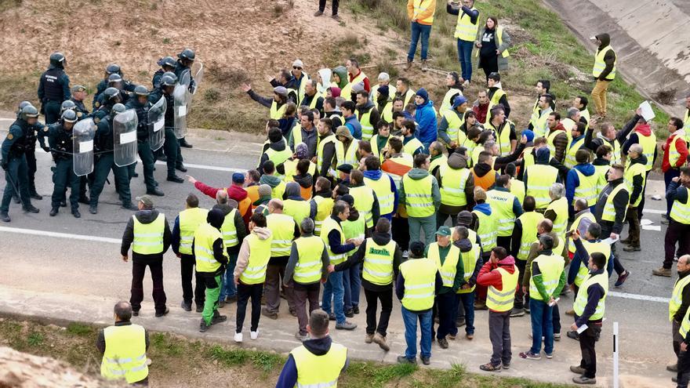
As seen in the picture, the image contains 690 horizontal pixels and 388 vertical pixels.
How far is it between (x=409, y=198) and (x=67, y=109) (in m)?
5.84

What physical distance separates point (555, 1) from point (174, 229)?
72.6 feet

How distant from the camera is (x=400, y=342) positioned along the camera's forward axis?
1226 cm

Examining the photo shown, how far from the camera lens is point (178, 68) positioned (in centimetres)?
1770

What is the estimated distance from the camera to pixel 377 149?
49.0 ft

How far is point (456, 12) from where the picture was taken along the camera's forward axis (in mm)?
20969

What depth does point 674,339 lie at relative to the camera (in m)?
11.6

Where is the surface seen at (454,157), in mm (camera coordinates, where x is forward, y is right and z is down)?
(13570, 1557, -525)

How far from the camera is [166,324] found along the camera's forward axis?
12.5m

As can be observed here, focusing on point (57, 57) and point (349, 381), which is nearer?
point (349, 381)

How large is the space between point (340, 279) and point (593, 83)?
12.2 metres

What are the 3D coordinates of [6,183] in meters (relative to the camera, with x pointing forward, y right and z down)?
(15.99, -5.68, -0.18)

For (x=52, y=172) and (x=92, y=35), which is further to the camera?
(x=92, y=35)

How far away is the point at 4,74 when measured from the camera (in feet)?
70.5

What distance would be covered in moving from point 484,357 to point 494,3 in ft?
58.8

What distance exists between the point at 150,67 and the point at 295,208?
10.1 metres

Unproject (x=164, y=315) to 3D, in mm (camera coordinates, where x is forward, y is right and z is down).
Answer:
(12711, -2410, 1621)

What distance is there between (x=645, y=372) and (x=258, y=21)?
13508 millimetres

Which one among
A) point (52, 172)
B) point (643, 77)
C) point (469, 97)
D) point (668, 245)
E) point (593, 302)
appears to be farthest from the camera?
point (643, 77)

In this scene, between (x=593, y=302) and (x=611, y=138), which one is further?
(x=611, y=138)

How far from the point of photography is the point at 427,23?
20.8 metres

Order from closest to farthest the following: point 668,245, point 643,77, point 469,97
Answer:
point 668,245
point 469,97
point 643,77

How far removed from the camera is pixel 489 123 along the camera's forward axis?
52.9ft
